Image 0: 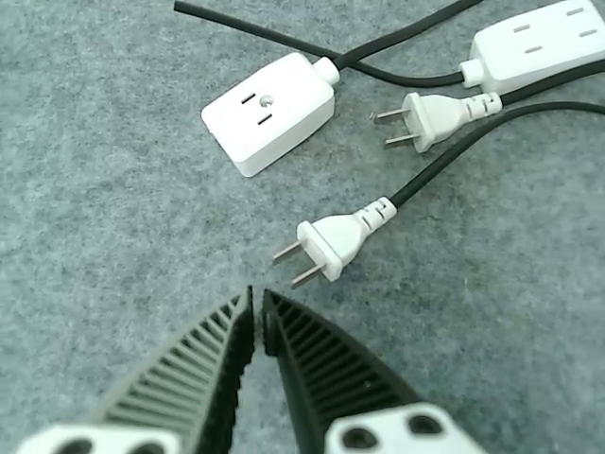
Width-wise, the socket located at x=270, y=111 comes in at 3 cm.
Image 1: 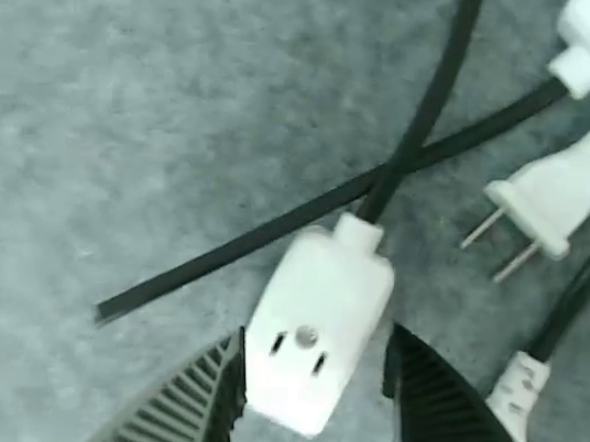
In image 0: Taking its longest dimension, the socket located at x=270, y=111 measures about 5 cm.
